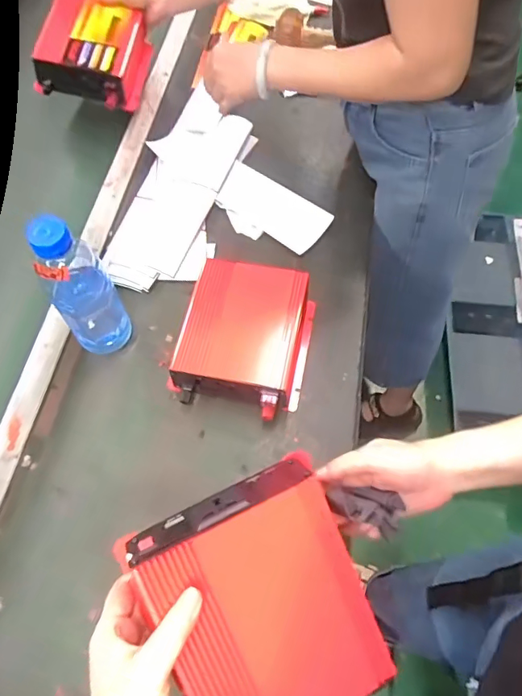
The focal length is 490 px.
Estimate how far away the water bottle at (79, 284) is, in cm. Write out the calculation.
Opposite edges: (37, 215), (116, 352)
True size ≈ 18.5 cm
Apparent size = √((116 - 37)² + (352 - 215)²) = 158 px
Depth = focal length × true size / apparent size = 490 × 18.5 / 158 = 57.4 cm
